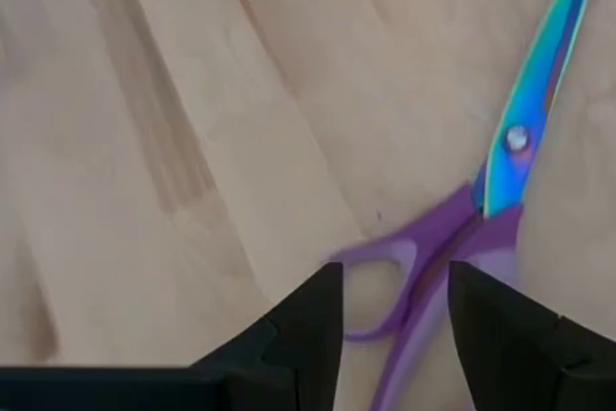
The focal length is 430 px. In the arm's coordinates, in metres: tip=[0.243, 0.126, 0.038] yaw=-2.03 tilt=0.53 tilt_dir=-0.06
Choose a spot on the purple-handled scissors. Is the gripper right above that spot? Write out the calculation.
Purple-handled scissors: at (459, 250)
Spot straight below the gripper: (413, 273)
Error right in the image ≈ 0.017 m
Error up in the image ≈ 0.008 m
Image right, in the arm's axes = (cos(yaw), sin(yaw)) = (cos(-2.03), sin(-2.03)) = (-0.443, -0.896)
Image up, in the arm's axes = (-sin(yaw), cos(yaw)) = (0.896, -0.443)
Move = error right × image right + error up × image up = 0.017 × (-0.443, -0.896) + 0.008 × (0.896, -0.443) = (0.000, -0.019) m
New position = tip + move = (0.243, 0.126) + (0.000, -0.019) = (0.243, 0.107) m
Length of the move = √(0.000² + (-0.019)²) = 0.019 m
Lined up (within 0.02 m)? 0.019 < 0.02, so yes
